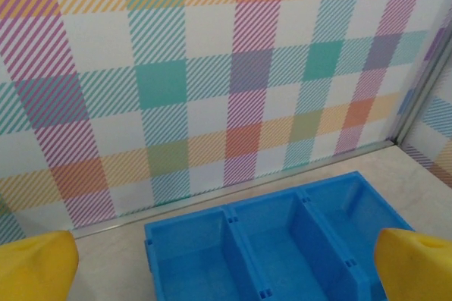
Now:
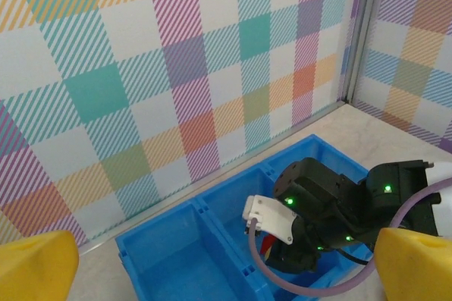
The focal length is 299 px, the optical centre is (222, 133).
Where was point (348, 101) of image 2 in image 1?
[397, 143]
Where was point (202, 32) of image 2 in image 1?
[273, 47]
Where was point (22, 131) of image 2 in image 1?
[87, 104]
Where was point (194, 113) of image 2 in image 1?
[244, 121]
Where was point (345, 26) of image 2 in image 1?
[415, 68]
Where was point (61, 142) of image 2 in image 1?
[117, 122]
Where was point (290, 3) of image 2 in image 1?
[366, 34]
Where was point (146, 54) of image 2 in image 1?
[215, 57]
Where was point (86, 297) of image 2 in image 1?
[104, 271]
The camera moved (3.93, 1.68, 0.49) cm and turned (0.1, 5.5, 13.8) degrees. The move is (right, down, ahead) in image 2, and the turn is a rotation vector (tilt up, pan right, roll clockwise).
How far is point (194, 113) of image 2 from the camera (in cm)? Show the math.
In image 1: (244, 121)
Lens distortion: small
With the camera's turn undone = (244, 121) rotated by (-0.1, -5.5, -13.8) degrees = (212, 120)
Parallax in x = 212 - 194 = 18 px
Pixels from centre = 212 - 222 = -10 px
Depth = (focal length * move right - pixels from centre * move ahead) / parallax = (299 * 3.93 - (-10) * 0.49) / 18 = (1175.07 - (-4.9)) / 18 = 1179.97 / 18 = 65.6 cm
